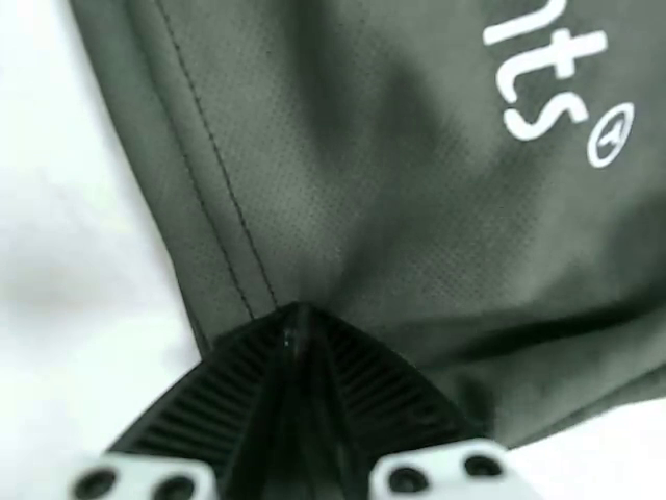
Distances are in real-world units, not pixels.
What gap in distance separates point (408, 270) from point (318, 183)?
2.9 centimetres

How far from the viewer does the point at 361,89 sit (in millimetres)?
93

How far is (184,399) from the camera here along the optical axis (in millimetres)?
89

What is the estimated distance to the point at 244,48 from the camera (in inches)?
3.65

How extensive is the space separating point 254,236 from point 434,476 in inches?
2.49

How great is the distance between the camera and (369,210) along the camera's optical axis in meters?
0.107

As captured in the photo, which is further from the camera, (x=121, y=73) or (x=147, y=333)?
(x=147, y=333)

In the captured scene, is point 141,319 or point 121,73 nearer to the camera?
point 121,73

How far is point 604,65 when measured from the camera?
0.283ft

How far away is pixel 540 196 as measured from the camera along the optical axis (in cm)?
9.4

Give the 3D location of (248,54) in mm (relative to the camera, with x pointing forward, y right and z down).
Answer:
(93, -17, -38)

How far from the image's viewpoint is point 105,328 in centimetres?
12.5

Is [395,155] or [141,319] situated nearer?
[395,155]

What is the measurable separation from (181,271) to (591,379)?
110 millimetres

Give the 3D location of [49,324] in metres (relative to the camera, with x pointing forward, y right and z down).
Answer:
(0.124, -0.075, 0.020)

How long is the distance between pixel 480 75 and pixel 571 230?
4.2 centimetres

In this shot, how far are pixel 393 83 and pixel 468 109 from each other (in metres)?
0.015

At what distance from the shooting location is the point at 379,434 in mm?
81

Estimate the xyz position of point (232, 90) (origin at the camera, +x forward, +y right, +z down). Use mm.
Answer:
(96, -20, -32)

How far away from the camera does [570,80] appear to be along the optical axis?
0.285 ft

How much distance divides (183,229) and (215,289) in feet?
0.056
